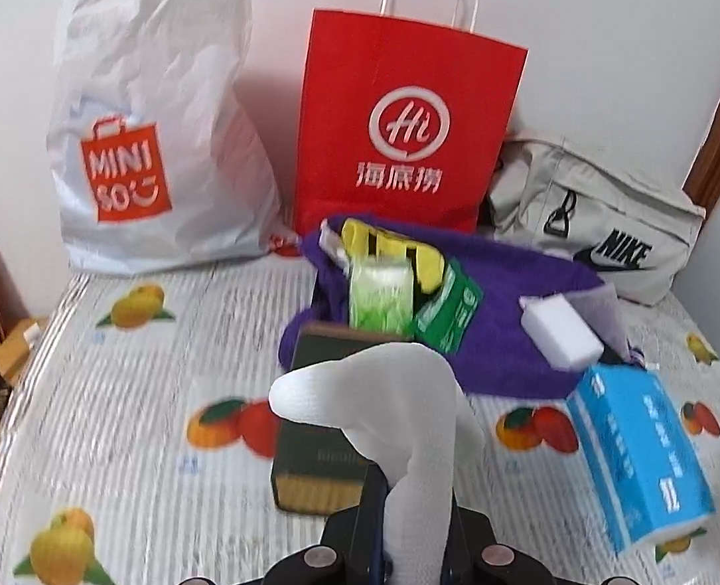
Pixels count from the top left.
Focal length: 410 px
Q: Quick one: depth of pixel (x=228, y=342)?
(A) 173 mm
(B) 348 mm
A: B
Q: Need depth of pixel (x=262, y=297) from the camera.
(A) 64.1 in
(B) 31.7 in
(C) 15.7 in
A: C
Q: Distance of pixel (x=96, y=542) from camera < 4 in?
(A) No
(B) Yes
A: A
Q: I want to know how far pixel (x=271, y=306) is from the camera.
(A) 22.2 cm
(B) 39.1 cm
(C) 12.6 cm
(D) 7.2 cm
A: B
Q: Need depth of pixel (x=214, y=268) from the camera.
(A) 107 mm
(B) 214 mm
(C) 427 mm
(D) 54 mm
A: C
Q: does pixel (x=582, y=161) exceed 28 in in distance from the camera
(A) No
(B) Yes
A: A
